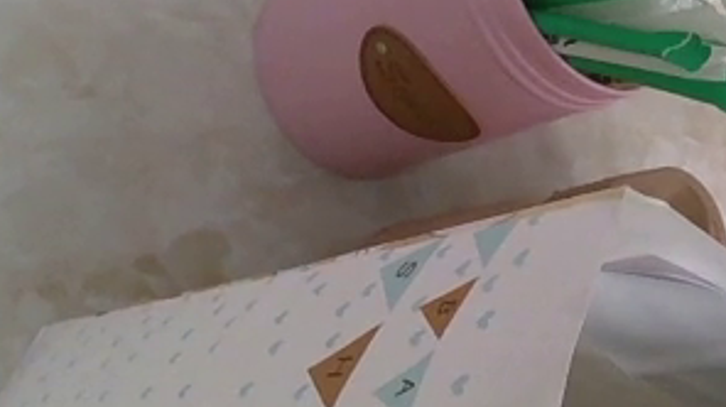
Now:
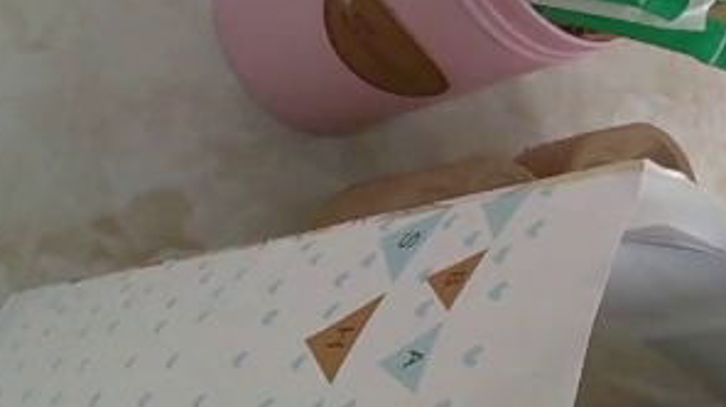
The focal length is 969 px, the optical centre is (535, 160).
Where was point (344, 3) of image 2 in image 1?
[379, 52]
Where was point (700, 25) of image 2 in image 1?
[722, 75]
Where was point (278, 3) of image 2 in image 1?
[316, 51]
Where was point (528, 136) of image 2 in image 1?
[558, 179]
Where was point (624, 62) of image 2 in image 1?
[653, 108]
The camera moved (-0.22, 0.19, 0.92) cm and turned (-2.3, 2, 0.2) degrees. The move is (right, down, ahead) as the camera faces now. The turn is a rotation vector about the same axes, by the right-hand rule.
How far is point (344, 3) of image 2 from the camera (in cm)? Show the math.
Match in image 1: (379, 52)
Lens distortion: small
Corrected for the turn = (379, 52) rotated by (2.3, -2, -0.2) degrees = (343, 12)
Parallax in y = 12 − 3 = 9 px, too small to triangulate
Estimated depth ≈ 34.8 cm
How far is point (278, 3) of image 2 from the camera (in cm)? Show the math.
Match in image 1: (316, 51)
Lens distortion: small
Corrected for the turn = (316, 51) rotated by (2.3, -2, -0.2) degrees = (278, 11)
Parallax in y = 11 − 3 = 8 px, too small to triangulate
Estimated depth ≈ 37.3 cm
